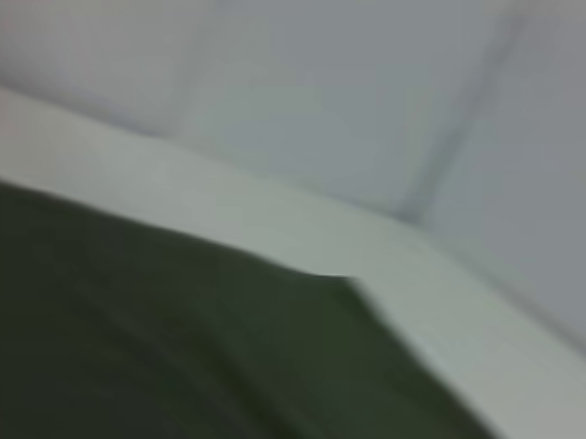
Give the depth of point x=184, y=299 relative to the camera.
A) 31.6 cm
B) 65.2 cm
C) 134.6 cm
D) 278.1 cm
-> B
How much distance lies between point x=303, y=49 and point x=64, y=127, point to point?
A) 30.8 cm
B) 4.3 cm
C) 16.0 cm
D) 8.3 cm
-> A
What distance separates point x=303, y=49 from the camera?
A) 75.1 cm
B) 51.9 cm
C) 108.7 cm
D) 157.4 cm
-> C
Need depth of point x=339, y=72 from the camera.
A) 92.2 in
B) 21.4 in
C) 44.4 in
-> C
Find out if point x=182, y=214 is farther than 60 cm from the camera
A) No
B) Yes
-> B
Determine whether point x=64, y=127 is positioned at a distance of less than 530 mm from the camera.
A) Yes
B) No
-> B
